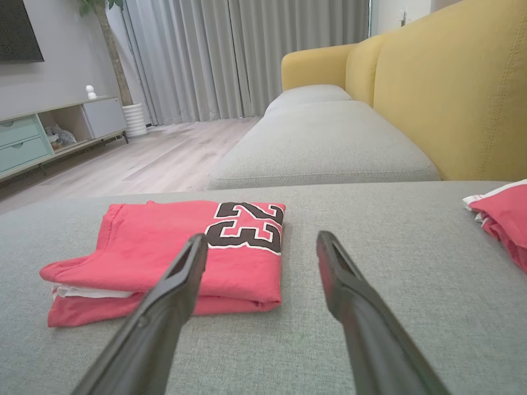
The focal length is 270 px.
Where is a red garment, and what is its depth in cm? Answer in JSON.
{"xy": [146, 229], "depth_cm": 28.8}
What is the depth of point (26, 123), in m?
1.886
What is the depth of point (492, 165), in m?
0.500
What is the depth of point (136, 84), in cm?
362.8
